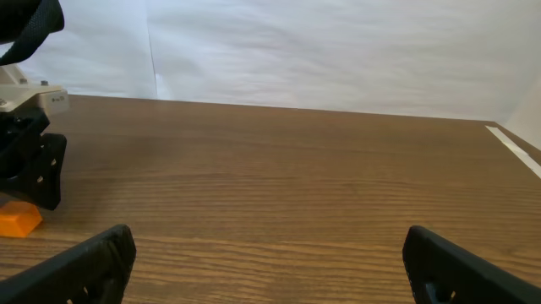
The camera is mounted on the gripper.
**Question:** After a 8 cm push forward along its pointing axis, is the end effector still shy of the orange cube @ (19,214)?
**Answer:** Yes.

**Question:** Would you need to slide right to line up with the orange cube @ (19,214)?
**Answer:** No.

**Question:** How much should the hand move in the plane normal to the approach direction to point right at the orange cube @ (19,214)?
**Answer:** Left 26.4 cm, down 11.7 cm.

